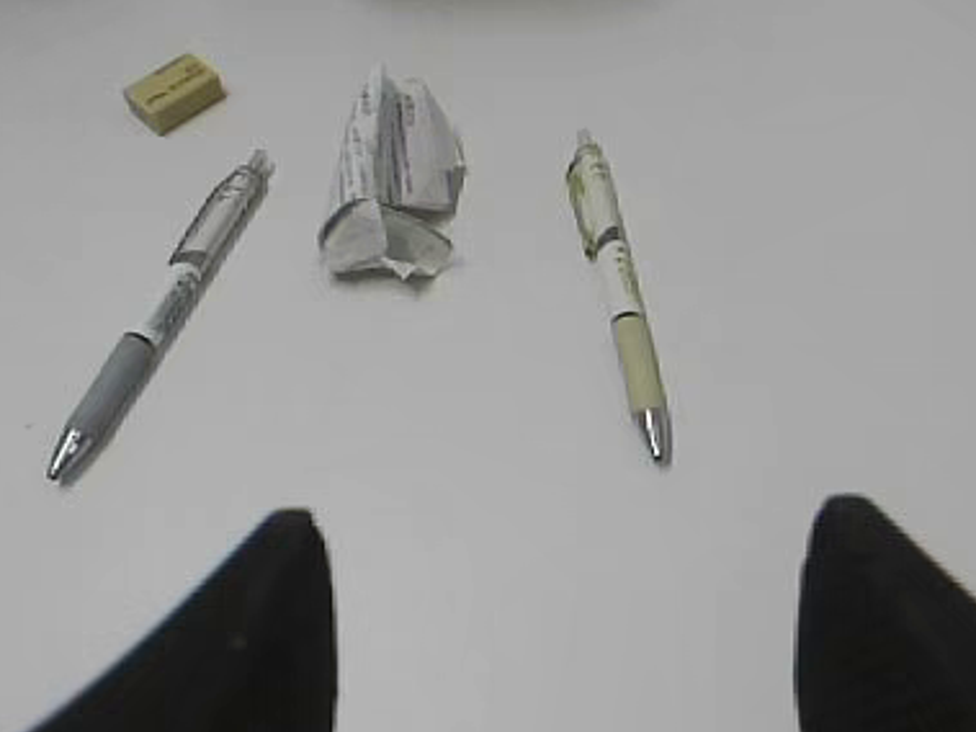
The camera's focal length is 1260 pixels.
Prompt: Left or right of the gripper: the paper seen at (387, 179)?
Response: left

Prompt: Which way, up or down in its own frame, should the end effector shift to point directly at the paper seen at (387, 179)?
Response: down

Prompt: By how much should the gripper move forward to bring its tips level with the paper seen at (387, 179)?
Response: 0.322 m

